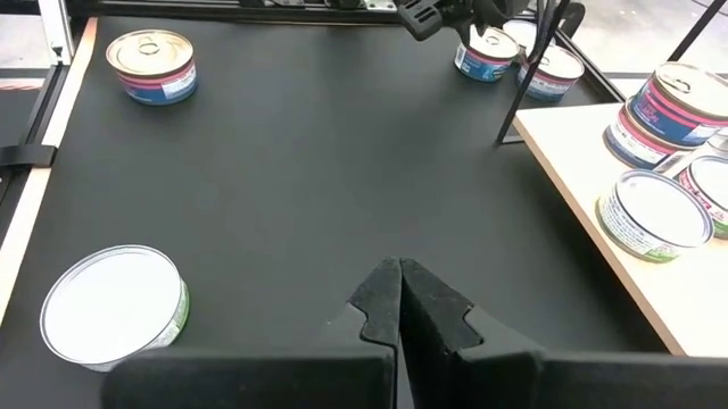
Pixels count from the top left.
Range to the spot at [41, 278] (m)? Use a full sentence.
Looking through the camera, the spot at [41, 278] is about 0.29 m away.
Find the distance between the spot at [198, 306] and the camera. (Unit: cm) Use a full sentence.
In camera coordinates, the spot at [198, 306] has a depth of 29 cm.
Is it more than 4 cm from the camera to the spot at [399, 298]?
yep
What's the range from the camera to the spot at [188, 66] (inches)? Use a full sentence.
The estimated depth of the spot at [188, 66] from the camera is 16 in.
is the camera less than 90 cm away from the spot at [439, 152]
yep
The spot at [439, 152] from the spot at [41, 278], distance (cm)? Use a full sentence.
The spot at [439, 152] and the spot at [41, 278] sit about 40 cm from each other.
